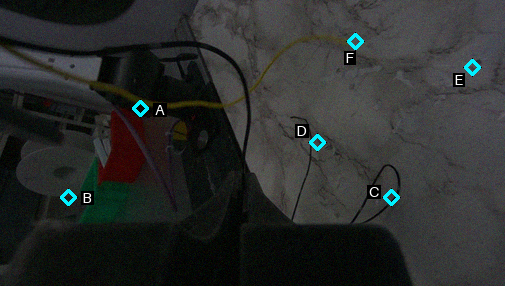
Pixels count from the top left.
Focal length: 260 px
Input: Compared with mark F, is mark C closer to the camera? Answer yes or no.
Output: yes
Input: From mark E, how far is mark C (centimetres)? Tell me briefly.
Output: Around 9.7 cm, point to point.
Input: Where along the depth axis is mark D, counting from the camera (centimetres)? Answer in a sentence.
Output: The depth is 24.2 cm.
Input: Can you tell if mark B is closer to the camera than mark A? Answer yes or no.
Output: no
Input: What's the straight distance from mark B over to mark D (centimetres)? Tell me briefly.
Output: Straight line: 227.5 cm.
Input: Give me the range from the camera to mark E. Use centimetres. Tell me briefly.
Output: Looks like 16.0 cm.
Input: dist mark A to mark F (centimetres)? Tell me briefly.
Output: 29.5 cm
